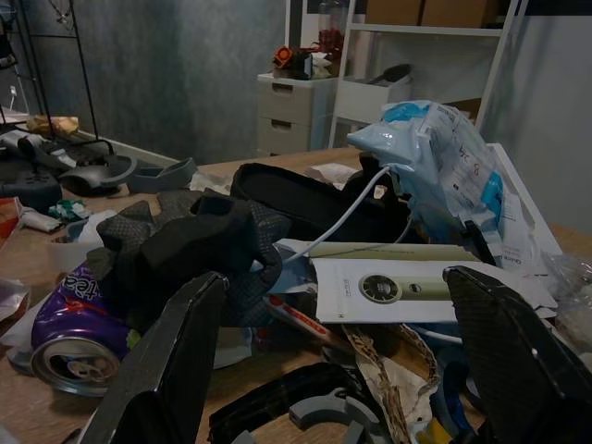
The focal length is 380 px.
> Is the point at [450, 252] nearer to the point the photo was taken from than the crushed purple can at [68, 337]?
no
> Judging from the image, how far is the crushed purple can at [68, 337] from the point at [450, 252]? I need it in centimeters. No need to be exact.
26
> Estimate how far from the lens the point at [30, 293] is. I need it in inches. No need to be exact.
12
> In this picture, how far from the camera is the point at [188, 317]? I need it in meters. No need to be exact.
0.08
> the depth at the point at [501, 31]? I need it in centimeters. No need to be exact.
108
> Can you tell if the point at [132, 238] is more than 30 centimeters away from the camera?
no
